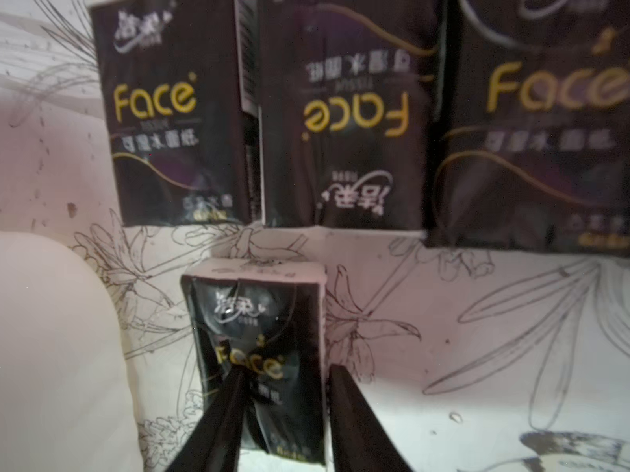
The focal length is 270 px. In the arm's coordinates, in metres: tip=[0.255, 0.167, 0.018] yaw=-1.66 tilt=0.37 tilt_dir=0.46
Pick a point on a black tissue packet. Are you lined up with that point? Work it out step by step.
Black tissue packet: pixel (255, 318)
Where the gripper would land: (289, 382)
Error right in the picture ≈ -0.008 m
Error up in the picture ≈ 0.027 m
Picture right, in the arm's axes = (cos(yaw), sin(yaw)) = (cos(-1.66), sin(-1.66)) = (-0.089, -0.996)
Picture up, in the arm's axes = (-sin(yaw), cos(yaw)) = (0.996, -0.089)
Move = error right × picture right + error up × picture up = -0.008 × (-0.089, -0.996) + 0.027 × (0.996, -0.089) = (0.028, 0.006) m
New position = tip + move = (0.255, 0.167) + (0.028, 0.006) = (0.283, 0.173) m
Length of the move = √(0.028² + 0.006²) = 0.029 m
Lined up (within 0.02 m)? 0.029 ≥ 0.02, so no
